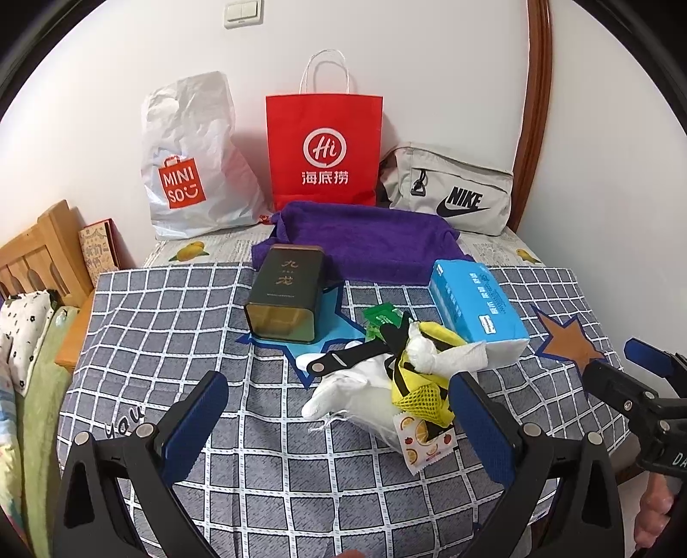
<question>Between point x=245, y=351 and point x=409, y=511, which is nearer the lens?</question>
<answer>point x=409, y=511</answer>
<question>Please determine how far apart point x=245, y=351 and point x=123, y=235 are. Use m.</question>
<answer>0.706 m</answer>
<question>Which is nearer in depth, point x=396, y=210 or point x=547, y=416?</question>
<answer>point x=547, y=416</answer>
<question>Depth to point x=371, y=211, please. Use m.</question>
<answer>0.531 m</answer>
